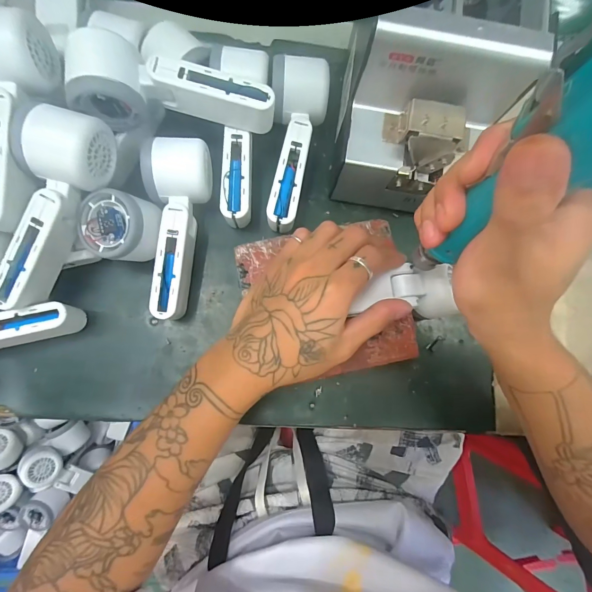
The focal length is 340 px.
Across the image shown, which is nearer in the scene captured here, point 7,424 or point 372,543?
point 372,543

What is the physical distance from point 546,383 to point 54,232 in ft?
1.22

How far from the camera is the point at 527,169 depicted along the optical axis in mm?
132

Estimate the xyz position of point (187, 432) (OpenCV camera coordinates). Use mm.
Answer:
(-76, 96, 236)

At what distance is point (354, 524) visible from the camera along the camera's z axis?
0.39 meters

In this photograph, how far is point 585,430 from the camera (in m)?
0.22

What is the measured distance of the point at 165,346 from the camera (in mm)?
324

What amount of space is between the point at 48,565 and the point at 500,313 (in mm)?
327

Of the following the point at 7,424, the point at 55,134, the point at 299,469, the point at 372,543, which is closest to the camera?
the point at 55,134

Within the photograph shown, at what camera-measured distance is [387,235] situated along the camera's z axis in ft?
1.03

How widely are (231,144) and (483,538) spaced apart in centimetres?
101.0

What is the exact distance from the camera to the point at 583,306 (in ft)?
1.16

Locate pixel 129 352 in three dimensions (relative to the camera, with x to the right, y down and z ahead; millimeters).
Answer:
(-160, 54, 324)

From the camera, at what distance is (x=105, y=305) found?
325 mm

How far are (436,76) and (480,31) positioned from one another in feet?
0.11

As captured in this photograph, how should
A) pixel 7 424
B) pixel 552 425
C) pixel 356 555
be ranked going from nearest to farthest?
pixel 552 425 → pixel 356 555 → pixel 7 424

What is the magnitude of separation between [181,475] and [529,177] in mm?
267

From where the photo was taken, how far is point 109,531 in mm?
228

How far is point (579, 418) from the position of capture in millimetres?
217

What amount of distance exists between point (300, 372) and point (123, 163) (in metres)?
0.26

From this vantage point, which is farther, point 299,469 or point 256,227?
point 299,469

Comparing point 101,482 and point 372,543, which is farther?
point 372,543

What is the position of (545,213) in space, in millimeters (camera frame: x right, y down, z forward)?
(105, -35, 142)
